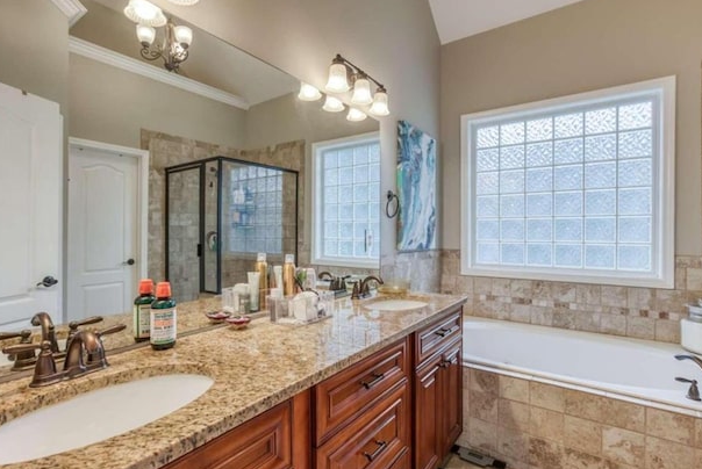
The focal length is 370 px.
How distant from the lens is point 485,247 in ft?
10.5

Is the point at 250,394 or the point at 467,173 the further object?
the point at 467,173

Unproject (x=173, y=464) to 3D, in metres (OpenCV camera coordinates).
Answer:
(-0.32, 0.42, 0.66)

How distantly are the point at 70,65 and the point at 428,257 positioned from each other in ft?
8.55

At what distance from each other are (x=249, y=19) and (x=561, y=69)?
8.01 feet

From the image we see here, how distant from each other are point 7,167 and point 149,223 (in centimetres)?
39

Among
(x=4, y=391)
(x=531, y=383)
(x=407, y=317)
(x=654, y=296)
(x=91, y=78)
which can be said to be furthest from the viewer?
(x=654, y=296)

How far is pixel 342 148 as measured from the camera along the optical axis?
221 cm

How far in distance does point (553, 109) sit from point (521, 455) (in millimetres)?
2472

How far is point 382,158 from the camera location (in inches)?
98.1

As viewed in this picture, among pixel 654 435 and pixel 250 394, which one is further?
pixel 654 435

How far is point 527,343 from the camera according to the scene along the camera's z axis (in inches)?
109

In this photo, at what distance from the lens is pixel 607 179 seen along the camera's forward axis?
8.84ft

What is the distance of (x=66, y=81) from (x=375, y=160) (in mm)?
1684

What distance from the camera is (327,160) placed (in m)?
2.08

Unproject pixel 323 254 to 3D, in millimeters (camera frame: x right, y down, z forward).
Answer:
(-151, 114, 2046)

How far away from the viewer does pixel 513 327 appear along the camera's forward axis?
2.85m

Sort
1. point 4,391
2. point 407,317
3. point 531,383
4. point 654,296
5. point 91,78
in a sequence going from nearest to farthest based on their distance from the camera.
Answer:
point 4,391 < point 91,78 < point 407,317 < point 531,383 < point 654,296

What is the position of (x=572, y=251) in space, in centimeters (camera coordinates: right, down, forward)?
(173, 13, 283)

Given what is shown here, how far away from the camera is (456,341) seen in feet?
6.61

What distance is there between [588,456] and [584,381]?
0.37 meters

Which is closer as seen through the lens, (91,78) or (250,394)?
(250,394)

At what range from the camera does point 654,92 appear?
2.51 meters
